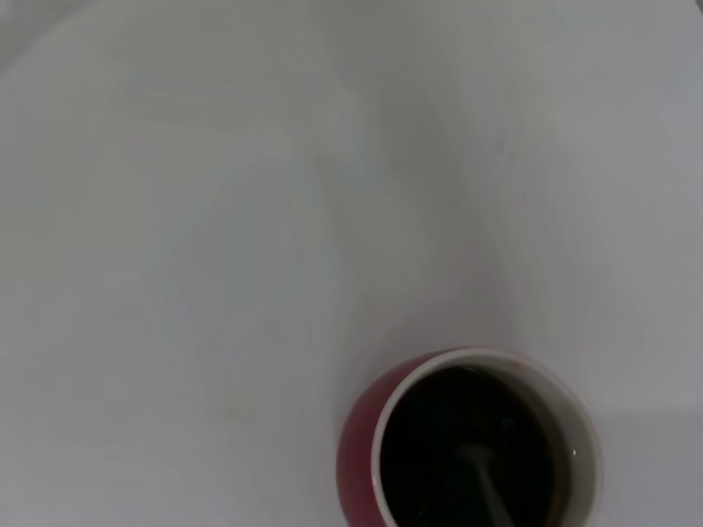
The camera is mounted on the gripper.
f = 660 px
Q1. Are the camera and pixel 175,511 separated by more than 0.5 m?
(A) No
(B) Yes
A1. A

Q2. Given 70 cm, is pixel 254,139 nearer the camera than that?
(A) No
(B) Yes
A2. B

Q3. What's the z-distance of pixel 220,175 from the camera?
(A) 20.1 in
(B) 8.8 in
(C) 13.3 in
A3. C

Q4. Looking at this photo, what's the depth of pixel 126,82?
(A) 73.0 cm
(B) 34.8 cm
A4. B

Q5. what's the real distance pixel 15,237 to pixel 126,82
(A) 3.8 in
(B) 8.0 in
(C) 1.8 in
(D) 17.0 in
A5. A

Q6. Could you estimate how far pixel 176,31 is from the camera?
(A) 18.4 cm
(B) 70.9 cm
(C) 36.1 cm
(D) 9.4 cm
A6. C

